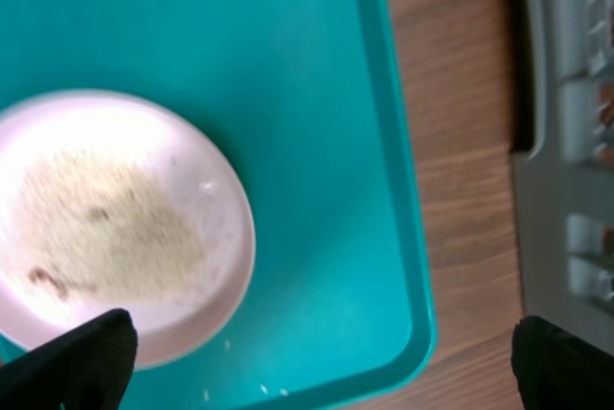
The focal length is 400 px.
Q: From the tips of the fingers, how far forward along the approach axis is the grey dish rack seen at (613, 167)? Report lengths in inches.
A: 5.6 in
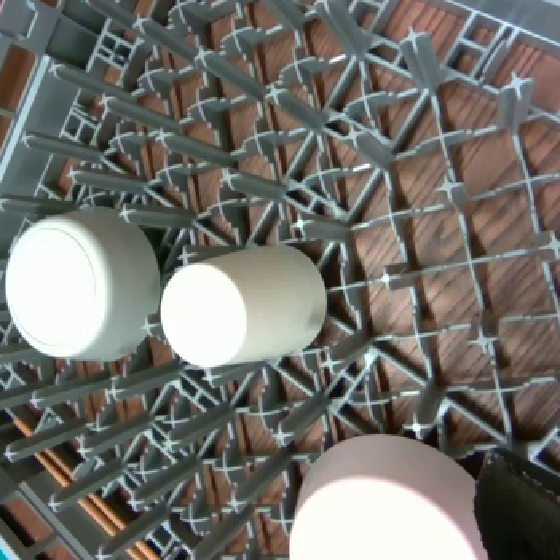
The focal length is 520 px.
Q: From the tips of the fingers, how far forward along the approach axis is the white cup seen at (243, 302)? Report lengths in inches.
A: 6.6 in
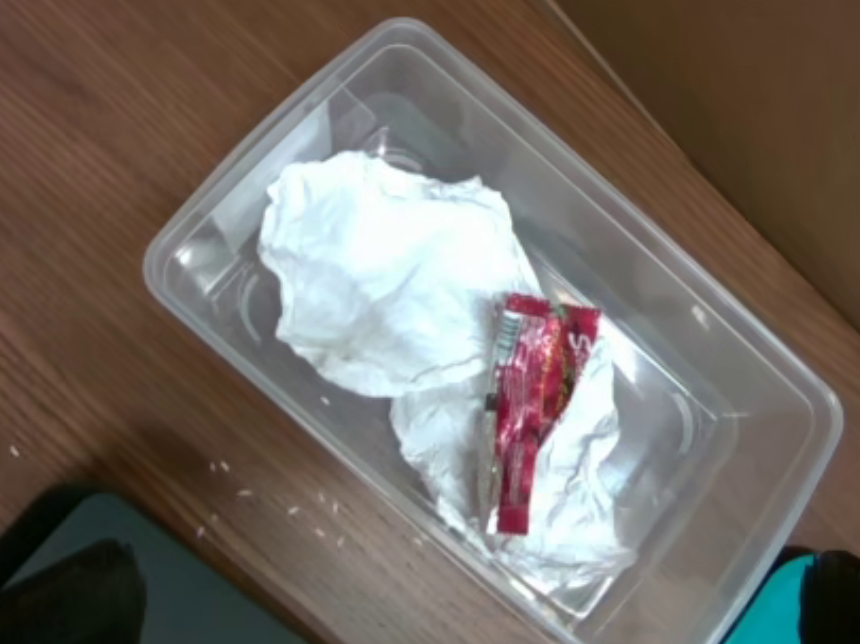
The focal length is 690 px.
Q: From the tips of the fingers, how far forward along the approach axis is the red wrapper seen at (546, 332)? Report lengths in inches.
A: 11.3 in
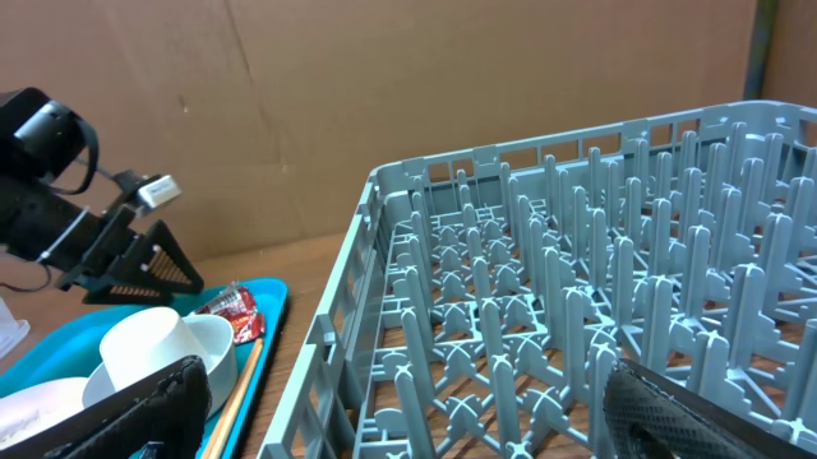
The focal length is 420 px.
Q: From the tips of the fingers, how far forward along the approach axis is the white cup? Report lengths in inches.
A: 7.0 in
